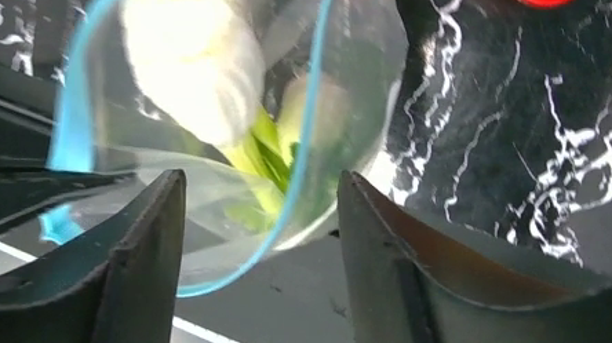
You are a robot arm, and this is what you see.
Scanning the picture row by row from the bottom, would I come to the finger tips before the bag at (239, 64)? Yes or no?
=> Yes
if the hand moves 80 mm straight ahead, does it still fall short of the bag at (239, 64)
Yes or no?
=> No
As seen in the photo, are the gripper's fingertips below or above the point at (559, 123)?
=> Below
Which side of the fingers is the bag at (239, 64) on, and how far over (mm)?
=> 7 mm to the left
